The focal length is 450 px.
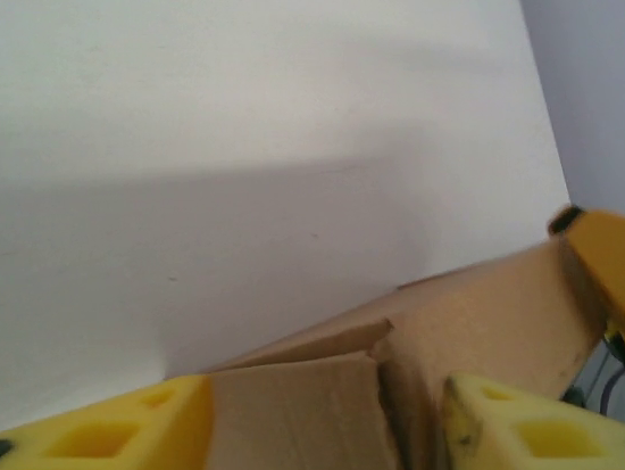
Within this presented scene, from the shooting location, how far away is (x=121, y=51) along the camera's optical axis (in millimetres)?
163

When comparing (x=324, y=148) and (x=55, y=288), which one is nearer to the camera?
(x=55, y=288)

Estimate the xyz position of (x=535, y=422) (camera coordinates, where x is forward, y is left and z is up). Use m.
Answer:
(0.071, -0.036, -0.030)

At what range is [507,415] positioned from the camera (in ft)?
0.234

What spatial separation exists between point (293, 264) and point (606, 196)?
0.495 meters

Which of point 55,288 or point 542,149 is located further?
point 542,149

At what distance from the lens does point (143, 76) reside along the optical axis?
0.550 ft

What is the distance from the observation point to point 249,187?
0.639ft

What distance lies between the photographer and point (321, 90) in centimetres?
23.6

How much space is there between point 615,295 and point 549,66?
479mm

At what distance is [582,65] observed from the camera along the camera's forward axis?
51.8 cm

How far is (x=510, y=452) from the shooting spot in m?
0.063

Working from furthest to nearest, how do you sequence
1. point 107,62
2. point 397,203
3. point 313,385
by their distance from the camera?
point 397,203 → point 107,62 → point 313,385

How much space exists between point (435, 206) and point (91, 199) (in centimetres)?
21.8

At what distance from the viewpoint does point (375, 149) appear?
26.2cm

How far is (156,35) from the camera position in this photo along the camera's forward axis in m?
0.174

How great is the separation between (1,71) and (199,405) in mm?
121

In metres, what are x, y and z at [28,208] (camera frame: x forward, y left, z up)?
(0.136, 0.086, 0.008)

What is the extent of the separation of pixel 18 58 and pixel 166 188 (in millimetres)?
60

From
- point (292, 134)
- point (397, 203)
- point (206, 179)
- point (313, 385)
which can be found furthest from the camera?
point (397, 203)

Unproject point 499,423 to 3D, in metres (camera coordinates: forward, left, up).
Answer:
(0.069, -0.029, -0.030)

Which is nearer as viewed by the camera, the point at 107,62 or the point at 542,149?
the point at 107,62

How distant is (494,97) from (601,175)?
0.238m
